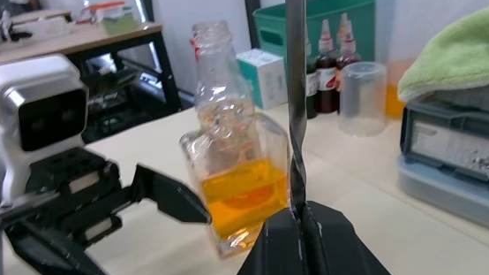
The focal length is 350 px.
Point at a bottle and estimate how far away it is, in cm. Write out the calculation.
Pixel: (327, 96)
Edge pixels: (327, 19), (327, 112)
Apparent size = 112 − 19 = 93 px
Real size ≈ 14.1 cm
Distance = focal length × real size / apparent size = 350 × 14.1 / 93 = 53.1 cm
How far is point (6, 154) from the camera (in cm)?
20.0
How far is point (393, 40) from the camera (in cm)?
48.1
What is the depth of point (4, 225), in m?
0.192
